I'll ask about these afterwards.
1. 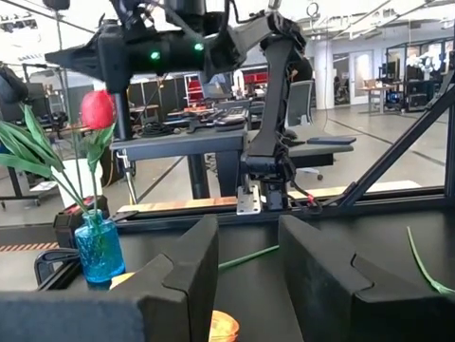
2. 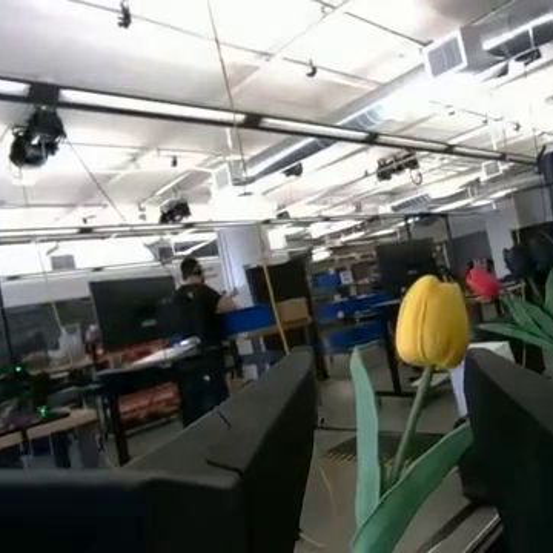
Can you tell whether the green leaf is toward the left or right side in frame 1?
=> Left.
